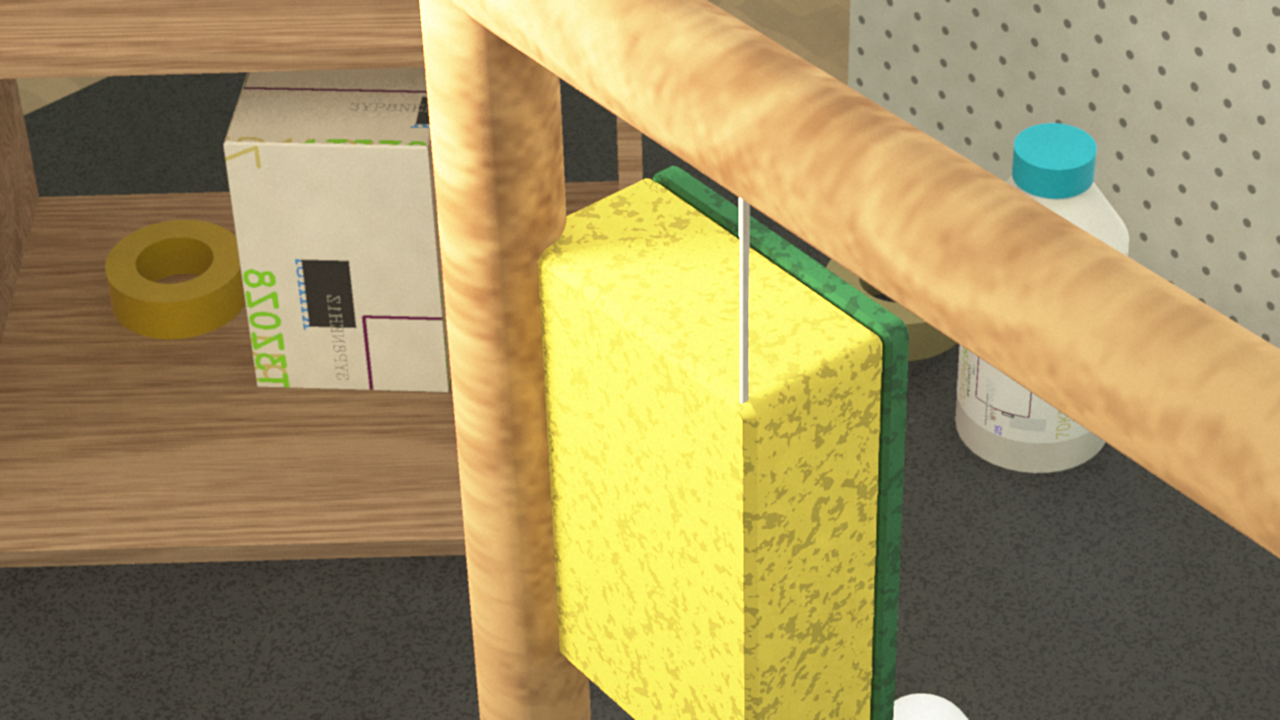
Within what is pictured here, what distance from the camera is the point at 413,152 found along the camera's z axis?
3.423ft

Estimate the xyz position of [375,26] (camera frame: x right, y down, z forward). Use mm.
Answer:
(-87, -109, 923)

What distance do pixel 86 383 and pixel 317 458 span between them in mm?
108

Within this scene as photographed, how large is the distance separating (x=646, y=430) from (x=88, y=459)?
58.4 centimetres

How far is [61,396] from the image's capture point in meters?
1.12

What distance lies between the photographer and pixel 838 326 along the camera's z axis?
0.53m

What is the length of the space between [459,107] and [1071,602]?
1.800 ft

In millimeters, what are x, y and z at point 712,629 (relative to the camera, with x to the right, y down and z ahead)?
(14, 54, 559)

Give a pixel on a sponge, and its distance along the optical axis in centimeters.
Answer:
(709,487), 53.6 centimeters

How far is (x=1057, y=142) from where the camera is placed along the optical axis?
102.5cm

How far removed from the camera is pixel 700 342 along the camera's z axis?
1.736 ft

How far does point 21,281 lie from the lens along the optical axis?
118.0cm

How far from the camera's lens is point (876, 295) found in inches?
46.13

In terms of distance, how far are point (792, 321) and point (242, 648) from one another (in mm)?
526

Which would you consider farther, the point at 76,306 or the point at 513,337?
the point at 76,306

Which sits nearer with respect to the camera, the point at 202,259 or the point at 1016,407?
the point at 1016,407

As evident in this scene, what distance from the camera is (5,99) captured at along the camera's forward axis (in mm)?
1168

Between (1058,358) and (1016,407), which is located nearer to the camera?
(1058,358)
